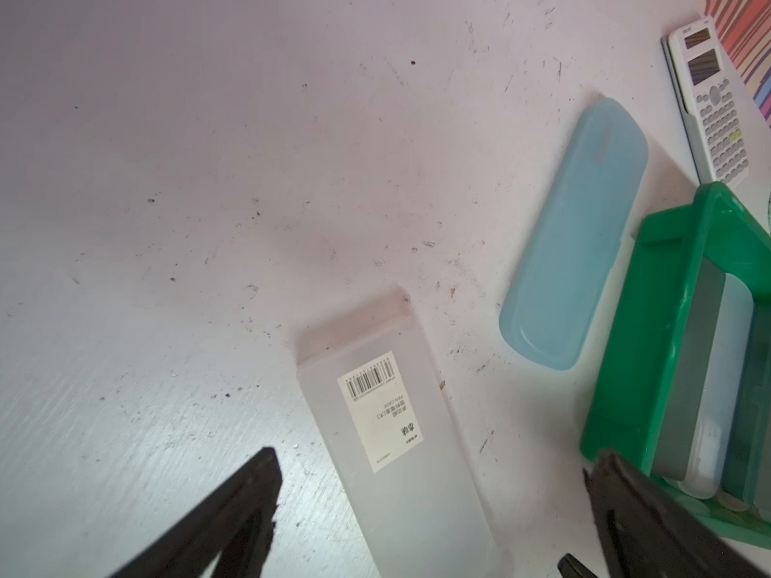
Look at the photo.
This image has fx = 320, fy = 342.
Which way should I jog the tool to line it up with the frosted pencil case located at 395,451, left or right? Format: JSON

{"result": "left"}

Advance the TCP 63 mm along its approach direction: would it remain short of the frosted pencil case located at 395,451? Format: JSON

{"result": true}

